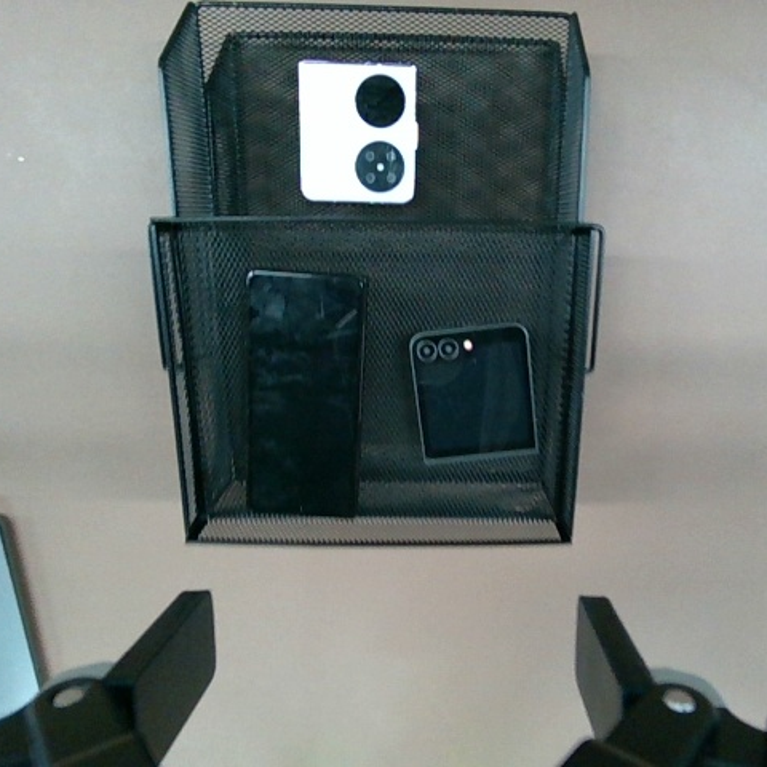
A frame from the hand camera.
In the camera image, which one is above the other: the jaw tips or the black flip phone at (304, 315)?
The black flip phone at (304, 315).
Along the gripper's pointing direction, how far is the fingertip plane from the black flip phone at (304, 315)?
21.4 centimeters.
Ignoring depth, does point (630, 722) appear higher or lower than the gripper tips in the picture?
Lower.
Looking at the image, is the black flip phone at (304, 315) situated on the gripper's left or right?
Left.
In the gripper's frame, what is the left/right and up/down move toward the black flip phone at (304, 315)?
6.9 centimeters to the left / 7.7 centimeters up.
